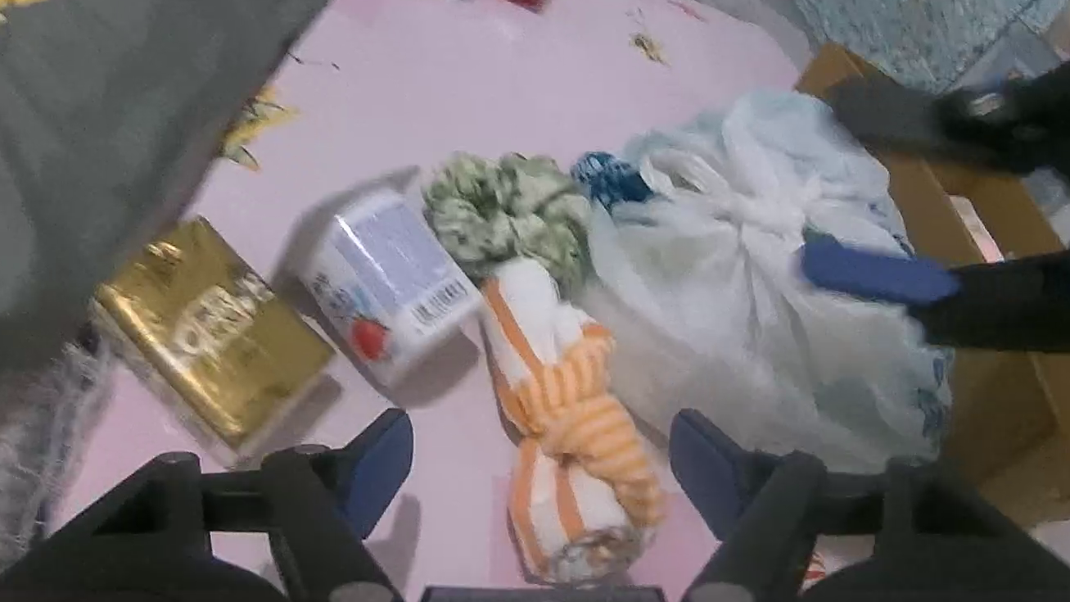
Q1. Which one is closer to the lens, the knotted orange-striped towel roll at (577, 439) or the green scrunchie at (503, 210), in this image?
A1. The knotted orange-striped towel roll is closest.

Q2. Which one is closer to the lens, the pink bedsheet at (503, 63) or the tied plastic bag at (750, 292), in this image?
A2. The tied plastic bag is closest.

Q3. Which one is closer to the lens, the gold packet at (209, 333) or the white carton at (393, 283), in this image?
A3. The gold packet is closest.

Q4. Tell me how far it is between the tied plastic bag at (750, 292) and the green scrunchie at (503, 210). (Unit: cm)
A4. approx 11.7cm

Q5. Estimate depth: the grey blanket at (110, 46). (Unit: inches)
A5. Roughly 8.1in from the viewpoint.

